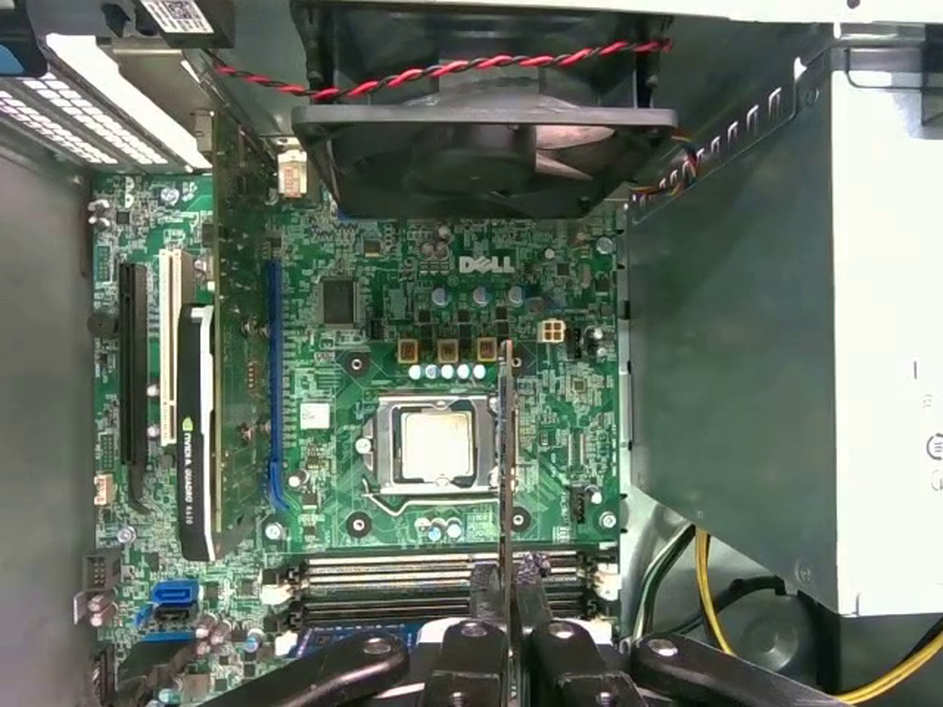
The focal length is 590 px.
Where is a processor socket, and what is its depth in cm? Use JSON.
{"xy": [433, 441], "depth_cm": 27.0}
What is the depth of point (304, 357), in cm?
27.2
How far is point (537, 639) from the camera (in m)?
0.11
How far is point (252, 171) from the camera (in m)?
0.24
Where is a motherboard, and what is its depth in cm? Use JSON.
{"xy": [302, 360], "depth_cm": 27.2}
